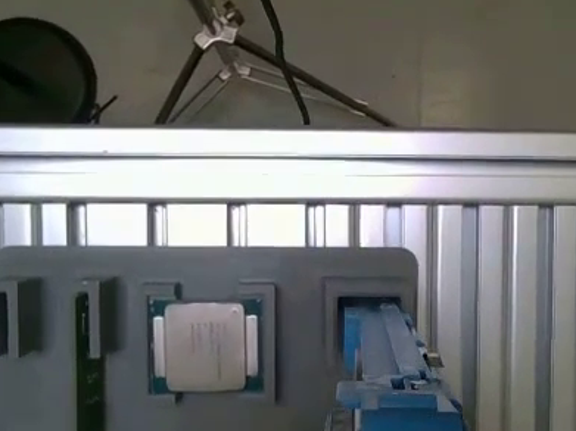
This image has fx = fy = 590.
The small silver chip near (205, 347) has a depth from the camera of 0.27 m.
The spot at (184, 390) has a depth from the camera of 0.27 m.
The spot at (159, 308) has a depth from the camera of 0.28 m.
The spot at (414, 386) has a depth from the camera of 0.14 m.
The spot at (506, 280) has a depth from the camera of 0.30 m.
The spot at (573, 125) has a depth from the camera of 1.11 m.
